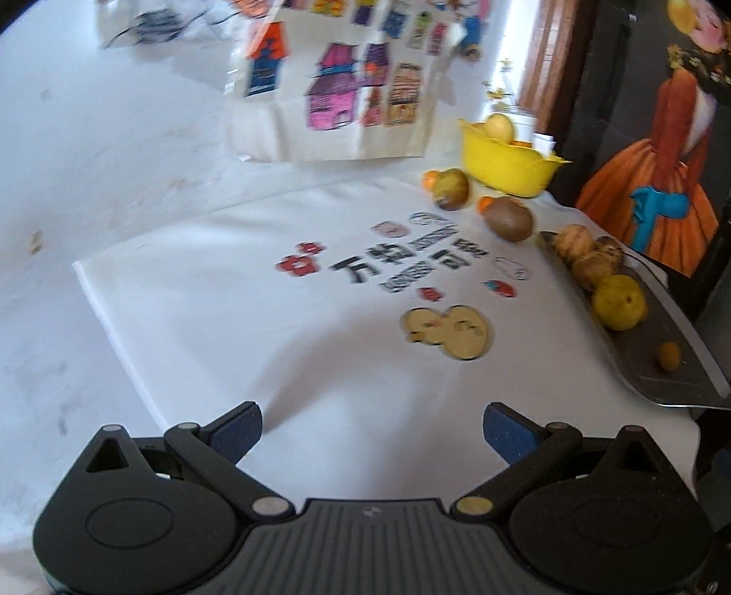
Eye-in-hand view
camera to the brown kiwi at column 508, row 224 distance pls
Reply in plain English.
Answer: The distance from the camera to the brown kiwi at column 508, row 224 is 37.9 centimetres.
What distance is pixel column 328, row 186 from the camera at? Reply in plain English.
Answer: In this image, the depth of pixel column 328, row 186 is roughly 42.5 centimetres.
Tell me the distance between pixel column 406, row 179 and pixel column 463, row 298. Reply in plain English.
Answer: As the crow flies, pixel column 406, row 179 to pixel column 463, row 298 is 30.3 centimetres.
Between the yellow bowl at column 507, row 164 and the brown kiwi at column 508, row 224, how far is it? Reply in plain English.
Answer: The yellow bowl at column 507, row 164 lies at a distance from the brown kiwi at column 508, row 224 of about 20.2 centimetres.
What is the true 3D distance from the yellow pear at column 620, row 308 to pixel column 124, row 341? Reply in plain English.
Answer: The Euclidean distance from the yellow pear at column 620, row 308 to pixel column 124, row 341 measures 38.0 centimetres.
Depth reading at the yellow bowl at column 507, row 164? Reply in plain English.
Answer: The yellow bowl at column 507, row 164 has a depth from the camera of 51.4 centimetres.
